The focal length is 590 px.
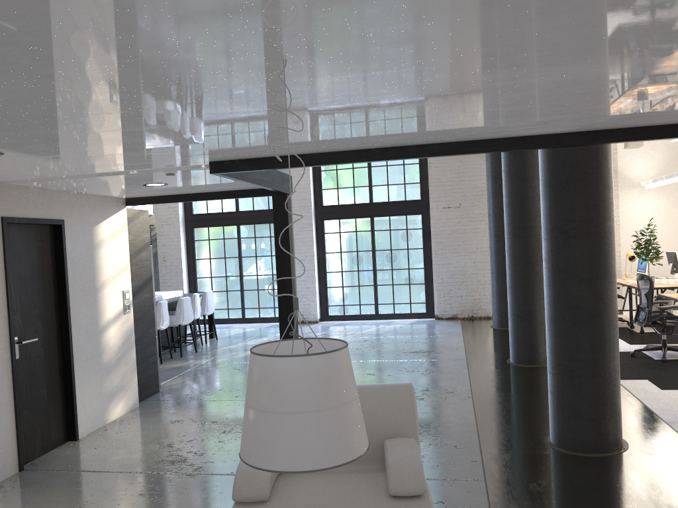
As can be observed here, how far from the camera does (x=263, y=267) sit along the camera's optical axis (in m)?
13.1

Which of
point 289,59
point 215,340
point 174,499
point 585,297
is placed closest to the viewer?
point 289,59

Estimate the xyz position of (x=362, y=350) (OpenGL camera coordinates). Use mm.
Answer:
(363, -1356, -9056)

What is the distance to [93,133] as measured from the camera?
293cm

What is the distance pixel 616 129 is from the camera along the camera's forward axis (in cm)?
358

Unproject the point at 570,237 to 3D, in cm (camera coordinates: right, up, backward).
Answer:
(172, 19, -437)

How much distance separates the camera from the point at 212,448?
4946 millimetres

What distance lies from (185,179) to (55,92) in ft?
9.30

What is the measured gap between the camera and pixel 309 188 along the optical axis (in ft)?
40.9

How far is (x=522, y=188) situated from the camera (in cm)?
736

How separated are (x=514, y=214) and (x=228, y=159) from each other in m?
4.56

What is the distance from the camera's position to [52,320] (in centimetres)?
520

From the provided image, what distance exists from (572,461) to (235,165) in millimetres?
3213

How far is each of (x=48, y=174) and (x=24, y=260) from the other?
3.26 feet

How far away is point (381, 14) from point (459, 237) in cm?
1062

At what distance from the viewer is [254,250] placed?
13.1 meters

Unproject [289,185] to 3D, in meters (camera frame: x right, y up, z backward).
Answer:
(-0.51, 0.78, -5.93)

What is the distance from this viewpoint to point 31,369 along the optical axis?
4.92 meters

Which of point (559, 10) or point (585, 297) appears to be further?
point (585, 297)

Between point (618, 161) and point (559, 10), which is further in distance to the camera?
point (618, 161)

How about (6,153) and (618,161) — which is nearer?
(6,153)

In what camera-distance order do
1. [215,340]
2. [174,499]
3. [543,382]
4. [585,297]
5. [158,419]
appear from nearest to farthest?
[174,499] < [585,297] < [158,419] < [543,382] < [215,340]

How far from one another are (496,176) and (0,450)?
8540 mm
